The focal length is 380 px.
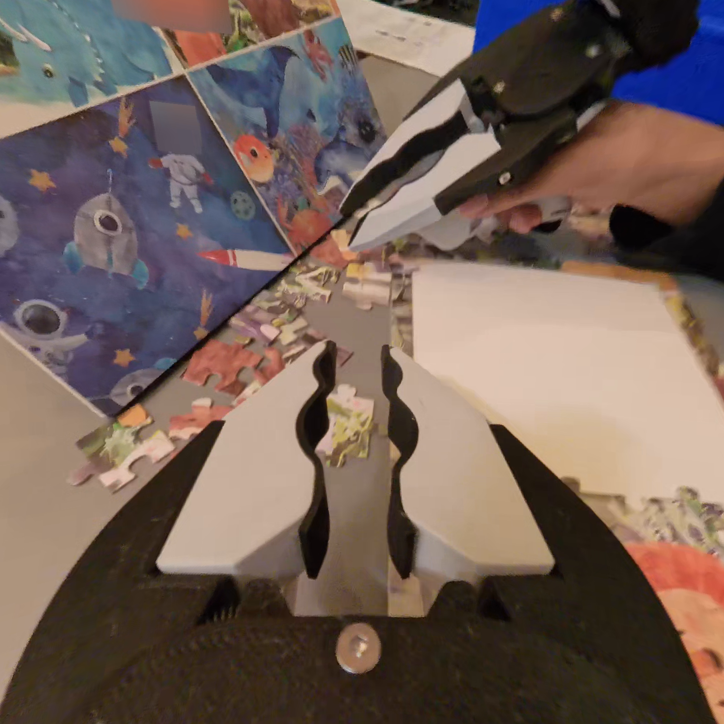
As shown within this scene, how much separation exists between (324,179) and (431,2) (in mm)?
2654

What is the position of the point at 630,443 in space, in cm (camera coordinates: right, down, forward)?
(14.8, 4.7, 20.7)

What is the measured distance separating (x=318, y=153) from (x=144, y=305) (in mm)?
167

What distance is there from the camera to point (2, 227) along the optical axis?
0.16 m

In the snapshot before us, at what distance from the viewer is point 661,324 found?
268 millimetres

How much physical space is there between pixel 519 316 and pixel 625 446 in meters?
0.10

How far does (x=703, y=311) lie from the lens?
281 mm

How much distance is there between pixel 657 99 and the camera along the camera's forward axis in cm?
39.5

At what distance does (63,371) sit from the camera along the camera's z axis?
0.17m

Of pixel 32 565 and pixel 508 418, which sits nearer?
pixel 32 565

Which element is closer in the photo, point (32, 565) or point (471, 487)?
point (471, 487)

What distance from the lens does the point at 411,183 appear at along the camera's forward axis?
23.2 centimetres

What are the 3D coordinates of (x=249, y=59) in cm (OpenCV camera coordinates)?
(-6.8, -18.1, 24.7)

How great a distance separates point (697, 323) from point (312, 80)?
1.051 feet

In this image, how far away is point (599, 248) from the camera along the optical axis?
0.32 meters

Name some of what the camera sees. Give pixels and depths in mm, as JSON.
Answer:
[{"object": "shiny metal screw", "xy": [357, 648], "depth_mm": 49}]

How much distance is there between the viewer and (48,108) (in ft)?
0.57

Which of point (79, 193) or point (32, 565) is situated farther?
point (79, 193)
